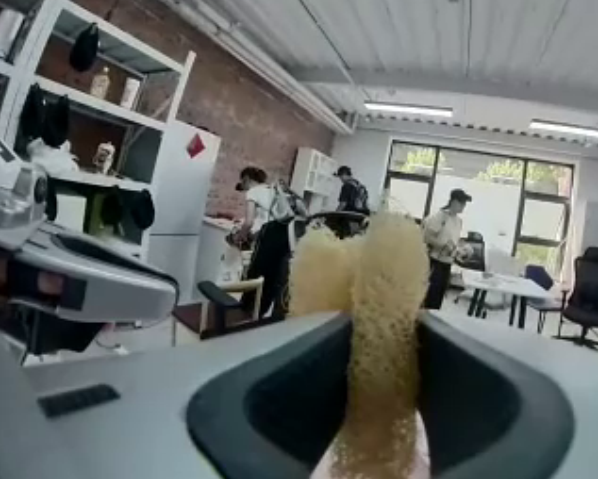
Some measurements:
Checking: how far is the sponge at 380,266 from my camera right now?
Somewhere near 0.10 m.
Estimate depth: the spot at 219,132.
3.13 m from the camera.
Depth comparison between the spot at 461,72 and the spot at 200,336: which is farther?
That would be the spot at 461,72.
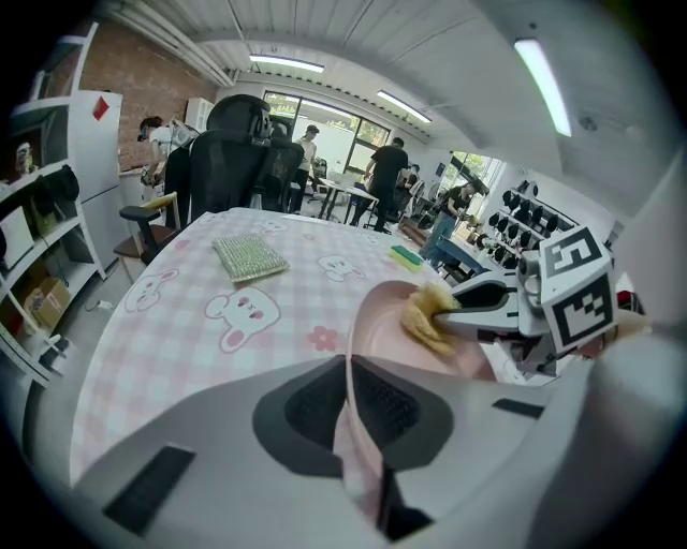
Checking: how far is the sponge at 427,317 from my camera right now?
Somewhere near 0.18 m.
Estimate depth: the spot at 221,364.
0.12 m from the camera.
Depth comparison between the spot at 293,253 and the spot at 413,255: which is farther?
That would be the spot at 413,255.
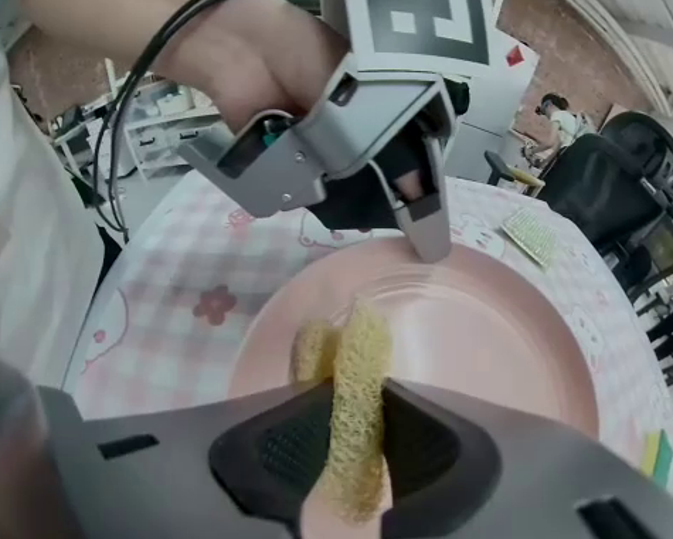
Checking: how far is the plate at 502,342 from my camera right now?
Somewhere near 0.14 m.
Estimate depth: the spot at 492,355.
0.13 m from the camera.
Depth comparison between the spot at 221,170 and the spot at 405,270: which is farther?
That would be the spot at 405,270.
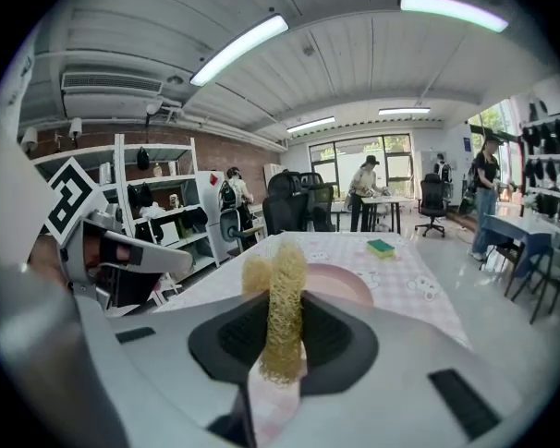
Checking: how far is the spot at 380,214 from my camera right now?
Somewhere near 2.25 m.
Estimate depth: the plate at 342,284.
0.29 m from the camera.
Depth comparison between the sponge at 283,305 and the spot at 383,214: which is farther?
That would be the spot at 383,214.
